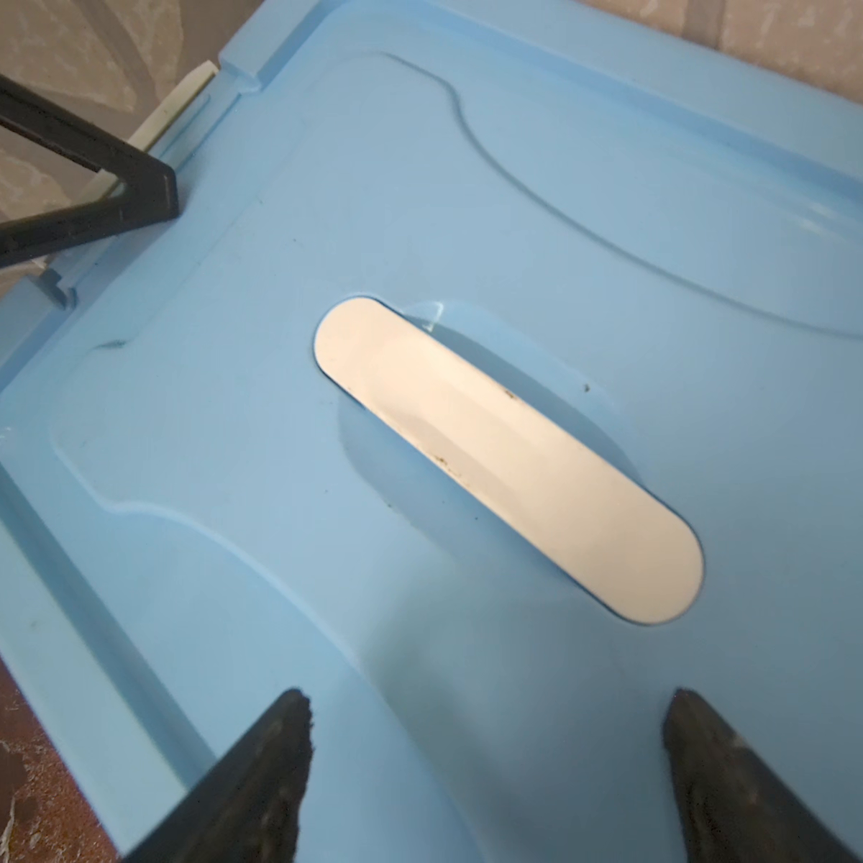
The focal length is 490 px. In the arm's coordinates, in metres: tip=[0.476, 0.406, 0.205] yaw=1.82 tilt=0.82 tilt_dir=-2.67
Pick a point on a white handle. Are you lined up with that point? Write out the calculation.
White handle: pixel (503, 455)
Going straight down, the gripper lands at: (485, 704)
Gap right in the image ≈ 0.005 m
Gap up in the image ≈ 0.049 m
Image right, in the arm's axes = (cos(yaw), sin(yaw)) = (cos(1.82), sin(1.82)) = (-0.247, 0.969)
Image up, in the arm's axes = (-sin(yaw), cos(yaw)) = (-0.969, -0.247)
Move = gap right × image right + gap up × image up = 0.005 × (-0.247, 0.969) + 0.049 × (-0.969, -0.247) = (-0.049, -0.007) m
Target = tip + move = (0.476, 0.406) + (-0.049, -0.007) = (0.427, 0.399) m
Distance to move = √((-0.049)² + (-0.007)²) = 0.049 m
Lined up (within 0.02 m)? 0.049 ≥ 0.02, so no
